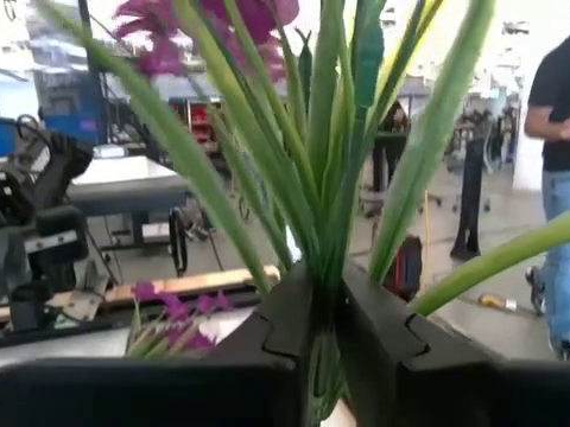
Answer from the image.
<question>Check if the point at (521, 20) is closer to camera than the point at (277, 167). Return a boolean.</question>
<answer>false</answer>
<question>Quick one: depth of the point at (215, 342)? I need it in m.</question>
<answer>0.520 meters</answer>
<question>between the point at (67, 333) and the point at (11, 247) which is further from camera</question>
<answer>the point at (67, 333)</answer>
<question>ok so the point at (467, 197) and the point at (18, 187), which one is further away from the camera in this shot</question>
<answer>the point at (467, 197)</answer>
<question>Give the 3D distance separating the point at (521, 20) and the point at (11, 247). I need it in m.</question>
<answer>4.408 meters</answer>
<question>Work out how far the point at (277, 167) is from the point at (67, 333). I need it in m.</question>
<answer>0.576 meters</answer>
